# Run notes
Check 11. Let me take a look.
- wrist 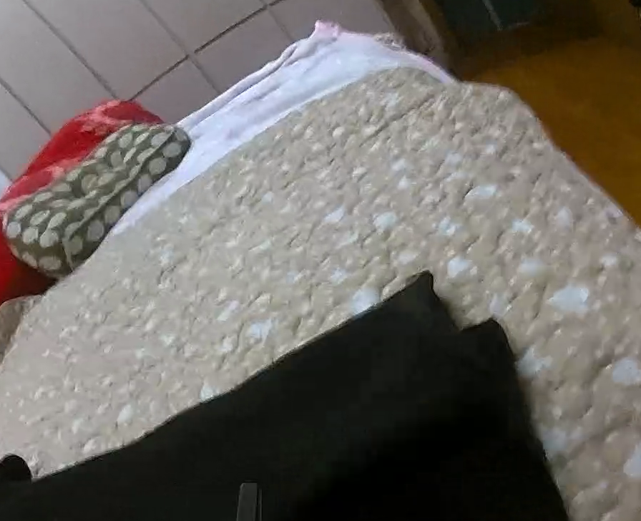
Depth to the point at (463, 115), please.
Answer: 323 mm.
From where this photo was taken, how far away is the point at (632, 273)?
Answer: 157 mm.
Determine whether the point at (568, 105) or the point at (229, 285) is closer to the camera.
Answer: The point at (229, 285).
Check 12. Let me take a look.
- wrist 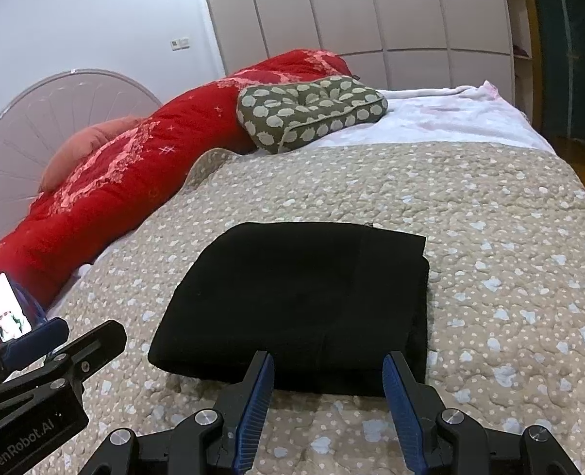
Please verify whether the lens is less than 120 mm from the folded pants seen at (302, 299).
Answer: No.
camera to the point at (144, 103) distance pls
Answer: 1573 mm.
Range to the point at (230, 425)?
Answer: 73 mm.
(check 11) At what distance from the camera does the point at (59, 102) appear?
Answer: 1946 mm.
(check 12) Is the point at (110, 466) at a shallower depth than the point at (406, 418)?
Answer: Yes.
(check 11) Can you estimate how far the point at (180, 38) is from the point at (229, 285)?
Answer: 1975 mm.
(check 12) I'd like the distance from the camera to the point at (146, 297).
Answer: 338 mm.
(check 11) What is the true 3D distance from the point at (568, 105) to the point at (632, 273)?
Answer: 1797 mm.
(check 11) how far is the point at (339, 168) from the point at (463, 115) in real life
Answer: 110 mm.
